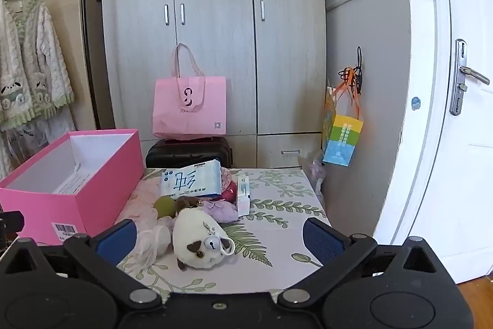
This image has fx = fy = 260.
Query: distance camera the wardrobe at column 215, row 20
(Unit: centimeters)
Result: 102.4 cm
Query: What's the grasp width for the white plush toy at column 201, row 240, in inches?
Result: 3.0 in
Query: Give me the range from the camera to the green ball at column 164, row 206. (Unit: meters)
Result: 0.428 m
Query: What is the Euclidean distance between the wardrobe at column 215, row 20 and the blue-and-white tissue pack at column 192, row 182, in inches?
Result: 34.1 in
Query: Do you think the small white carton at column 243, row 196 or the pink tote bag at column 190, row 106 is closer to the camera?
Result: the small white carton
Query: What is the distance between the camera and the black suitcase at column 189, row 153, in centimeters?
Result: 106.0 cm
